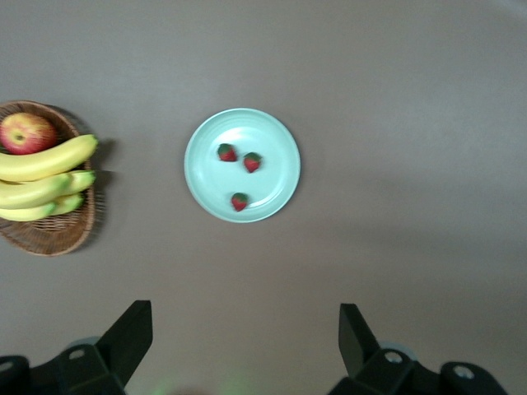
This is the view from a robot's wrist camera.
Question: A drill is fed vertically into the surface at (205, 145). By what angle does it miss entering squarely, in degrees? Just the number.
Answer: 23

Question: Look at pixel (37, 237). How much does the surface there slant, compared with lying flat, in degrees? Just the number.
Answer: 31

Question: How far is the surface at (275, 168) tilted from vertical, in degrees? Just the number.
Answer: 87

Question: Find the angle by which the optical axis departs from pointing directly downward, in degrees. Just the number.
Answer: 12

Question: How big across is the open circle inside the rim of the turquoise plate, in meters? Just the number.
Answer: 0.19

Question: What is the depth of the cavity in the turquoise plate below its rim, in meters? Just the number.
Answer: 0.02

